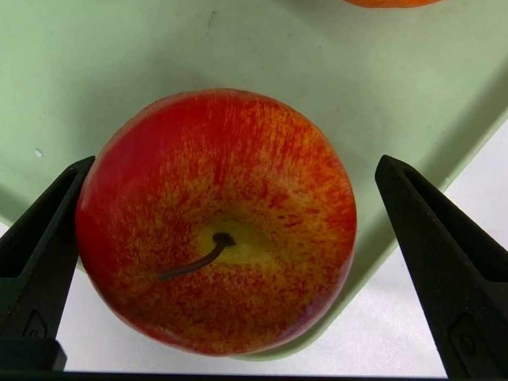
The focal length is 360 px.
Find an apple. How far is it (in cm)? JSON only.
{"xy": [215, 207], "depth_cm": 8.3}
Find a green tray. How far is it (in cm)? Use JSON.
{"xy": [5, 70], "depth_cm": 14.5}
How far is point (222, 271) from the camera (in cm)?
9.1
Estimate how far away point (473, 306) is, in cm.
7.2
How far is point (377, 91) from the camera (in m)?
0.138
